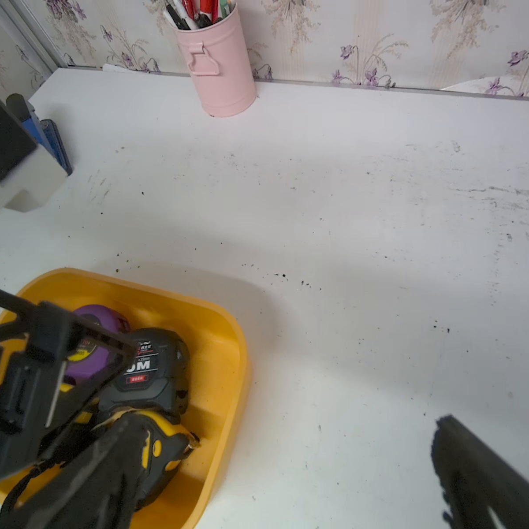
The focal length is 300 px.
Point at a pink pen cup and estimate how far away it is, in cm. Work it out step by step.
Pixel: (214, 48)
Endpoints: (191, 77), (247, 55)
Span in pixels = √((247 − 191)² + (77 − 55)²) = 60 px
True span ≈ 8.5 cm
Distance from the camera = focal length × true span / span in pixels = 300 × 8.5 / 60 = 42.5 cm
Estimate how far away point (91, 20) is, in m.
0.54
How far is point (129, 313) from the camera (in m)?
0.32
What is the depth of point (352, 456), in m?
0.25
